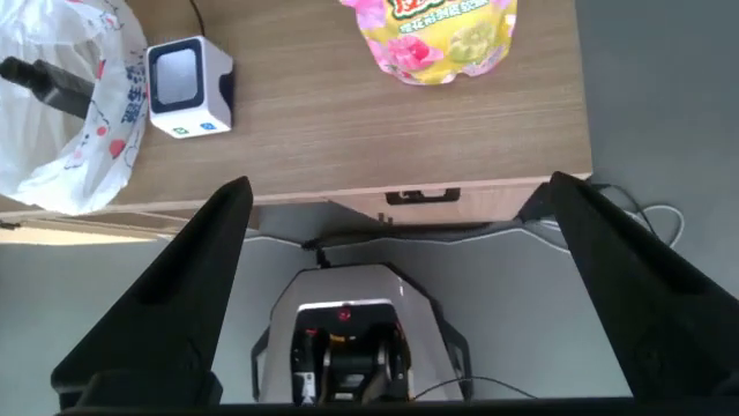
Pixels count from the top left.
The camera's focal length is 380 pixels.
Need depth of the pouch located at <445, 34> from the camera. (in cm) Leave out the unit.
37.5
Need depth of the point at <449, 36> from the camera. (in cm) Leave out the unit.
37.9
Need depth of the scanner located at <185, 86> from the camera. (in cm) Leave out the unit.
49.1
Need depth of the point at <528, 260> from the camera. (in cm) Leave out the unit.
113.0
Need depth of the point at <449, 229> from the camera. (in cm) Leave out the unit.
119.1
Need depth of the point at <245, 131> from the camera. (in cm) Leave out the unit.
52.6
